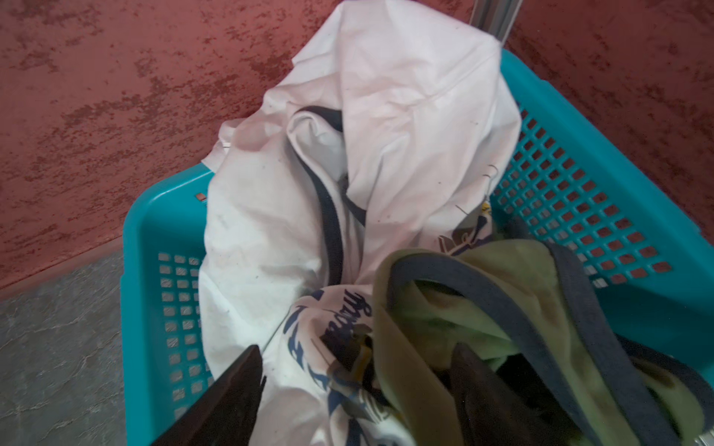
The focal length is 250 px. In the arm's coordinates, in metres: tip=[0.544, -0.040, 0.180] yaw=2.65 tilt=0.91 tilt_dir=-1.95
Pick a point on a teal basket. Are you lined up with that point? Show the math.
Teal basket: pixel (154, 270)
Going straight down, the gripper lands at: (362, 354)
Error right in the picture ≈ -0.158 m
Error up in the picture ≈ 0.052 m
Picture right, in the arm's axes = (cos(yaw), sin(yaw)) = (cos(2.65), sin(2.65)) = (-0.882, 0.472)
Picture up, in the arm's axes = (-sin(yaw), cos(yaw)) = (-0.472, -0.882)
Move = error right × picture right + error up × picture up = -0.158 × (-0.882, 0.472) + 0.052 × (-0.472, -0.882) = (0.115, -0.120) m
Target = tip + move = (0.544, -0.040) + (0.115, -0.120) = (0.659, -0.160) m
Distance to move = √(0.115² + (-0.120)²) = 0.166 m
Lined up (within 0.02 m)? 0.166 ≥ 0.02, so no
